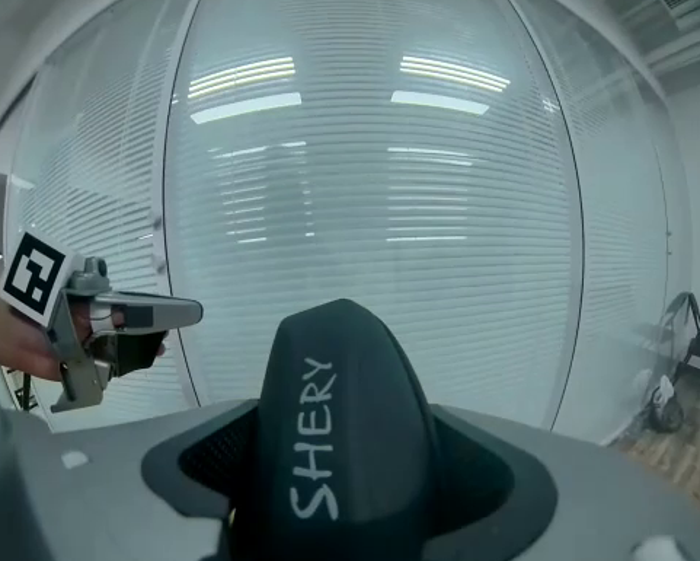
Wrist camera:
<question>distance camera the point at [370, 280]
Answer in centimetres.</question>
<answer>~42.3 cm</answer>
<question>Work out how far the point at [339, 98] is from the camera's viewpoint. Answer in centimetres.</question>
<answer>~39.7 cm</answer>
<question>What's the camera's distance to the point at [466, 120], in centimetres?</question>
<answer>~40.9 cm</answer>
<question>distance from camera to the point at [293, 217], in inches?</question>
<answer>~16.1 in</answer>
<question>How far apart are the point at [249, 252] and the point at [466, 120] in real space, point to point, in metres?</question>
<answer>~0.550 m</answer>
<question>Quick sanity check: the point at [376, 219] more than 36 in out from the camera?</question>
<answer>no</answer>
